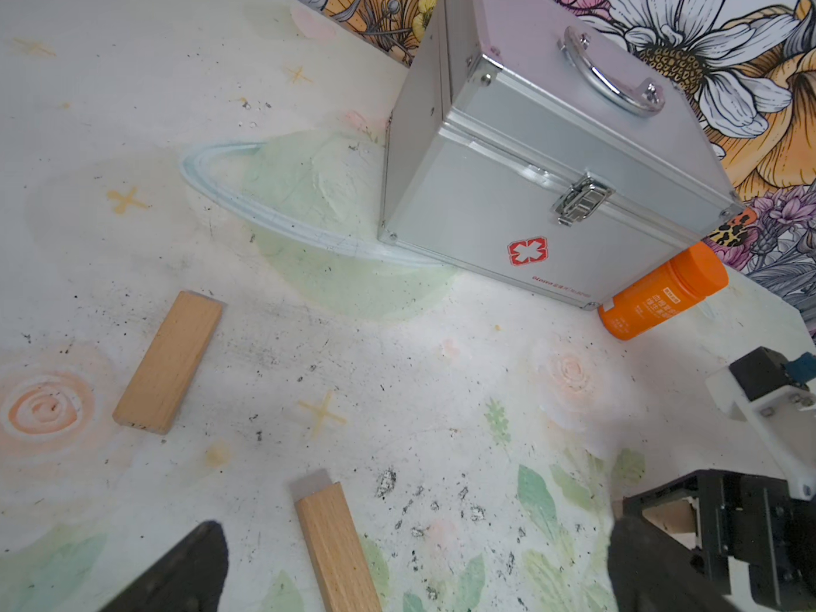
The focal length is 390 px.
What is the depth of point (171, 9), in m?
0.361
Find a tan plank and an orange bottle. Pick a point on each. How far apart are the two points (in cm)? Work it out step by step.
Tan plank: at (152, 397), depth: about 20.8 cm
Orange bottle: at (689, 278), depth: about 36.2 cm
Gap across the image: about 39.6 cm
Depth gap = 36.2 - 20.8 = 15.4 cm
Distance = sqrt(gap across the image^2 + depth gap^2) = sqrt(39.6^2 + 15.4^2) = 42.5 cm
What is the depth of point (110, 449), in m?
0.202
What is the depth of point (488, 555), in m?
0.265
